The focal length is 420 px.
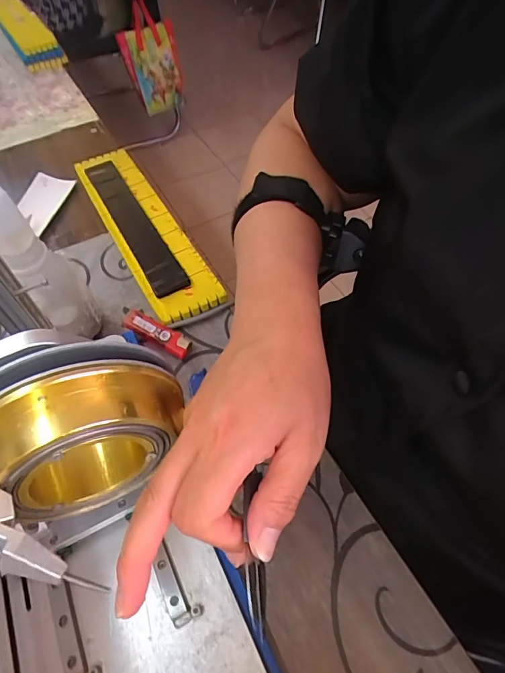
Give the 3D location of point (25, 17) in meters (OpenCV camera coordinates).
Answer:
(-0.471, -0.661, 0.868)

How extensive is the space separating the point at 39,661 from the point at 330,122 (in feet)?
1.415

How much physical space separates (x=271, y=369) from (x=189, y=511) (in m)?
0.079

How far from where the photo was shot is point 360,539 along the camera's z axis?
0.335 metres

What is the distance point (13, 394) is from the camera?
0.613 ft

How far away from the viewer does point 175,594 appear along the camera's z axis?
0.294m

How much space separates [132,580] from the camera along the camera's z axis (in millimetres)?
196

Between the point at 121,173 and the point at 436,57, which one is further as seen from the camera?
the point at 121,173

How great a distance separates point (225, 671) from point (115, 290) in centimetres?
38.0

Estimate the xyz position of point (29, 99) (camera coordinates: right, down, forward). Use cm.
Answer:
(-41.9, -44.5, 78.6)

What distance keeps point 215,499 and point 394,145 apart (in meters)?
0.230

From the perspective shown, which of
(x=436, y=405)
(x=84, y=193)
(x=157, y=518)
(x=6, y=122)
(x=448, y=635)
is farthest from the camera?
(x=6, y=122)

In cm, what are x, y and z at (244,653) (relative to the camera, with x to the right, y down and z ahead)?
(-0.5, 21.0, 27.8)

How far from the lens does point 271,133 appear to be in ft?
1.186

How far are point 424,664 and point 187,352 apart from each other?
316 mm

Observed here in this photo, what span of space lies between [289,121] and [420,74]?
14.4 centimetres

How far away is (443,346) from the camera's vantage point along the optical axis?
0.227 m

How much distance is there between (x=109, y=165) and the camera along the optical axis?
61.3 cm

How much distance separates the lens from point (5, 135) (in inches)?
27.68

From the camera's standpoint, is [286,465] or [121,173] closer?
[286,465]

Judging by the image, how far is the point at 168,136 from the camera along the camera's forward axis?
177.8 cm

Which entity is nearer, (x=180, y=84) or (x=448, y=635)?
(x=448, y=635)

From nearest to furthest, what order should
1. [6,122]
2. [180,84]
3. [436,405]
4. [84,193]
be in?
[436,405], [84,193], [6,122], [180,84]
